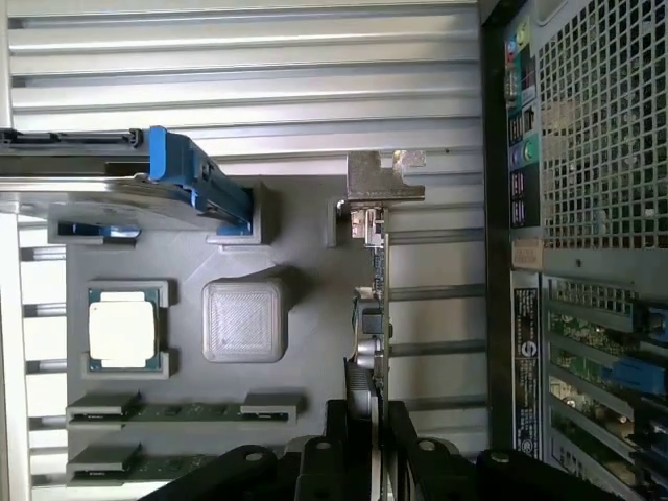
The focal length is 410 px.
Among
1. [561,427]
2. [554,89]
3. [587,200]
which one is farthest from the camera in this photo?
[561,427]

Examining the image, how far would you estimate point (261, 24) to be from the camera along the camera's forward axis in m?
0.288

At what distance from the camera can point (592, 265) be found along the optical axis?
0.186 metres

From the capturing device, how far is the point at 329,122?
289 mm

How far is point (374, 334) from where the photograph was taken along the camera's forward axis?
14.0 centimetres

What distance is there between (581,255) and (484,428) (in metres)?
0.155

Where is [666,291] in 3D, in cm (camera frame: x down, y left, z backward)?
(1.3, -11.9, -14.5)

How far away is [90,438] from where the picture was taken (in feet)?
0.907

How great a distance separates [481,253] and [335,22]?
0.193 m

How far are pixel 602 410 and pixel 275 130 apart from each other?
0.258 metres

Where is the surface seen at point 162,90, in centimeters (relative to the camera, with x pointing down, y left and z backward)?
(-11.6, 12.0, -28.7)

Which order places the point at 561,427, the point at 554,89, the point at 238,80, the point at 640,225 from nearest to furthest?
the point at 640,225
the point at 554,89
the point at 561,427
the point at 238,80

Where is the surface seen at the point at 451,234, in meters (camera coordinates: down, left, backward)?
(-0.015, -0.084, -0.291)

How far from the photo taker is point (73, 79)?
0.286 meters

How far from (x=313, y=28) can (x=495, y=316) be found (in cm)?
23.5

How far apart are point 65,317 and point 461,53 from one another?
33.5cm

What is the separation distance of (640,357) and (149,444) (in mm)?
287

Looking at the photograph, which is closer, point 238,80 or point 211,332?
point 211,332

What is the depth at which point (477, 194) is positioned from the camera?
29.1cm

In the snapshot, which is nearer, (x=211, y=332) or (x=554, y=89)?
(x=211, y=332)

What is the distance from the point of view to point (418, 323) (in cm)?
29.1

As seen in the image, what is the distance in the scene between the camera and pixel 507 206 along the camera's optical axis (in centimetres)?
27.0

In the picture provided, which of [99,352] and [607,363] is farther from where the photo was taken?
[99,352]
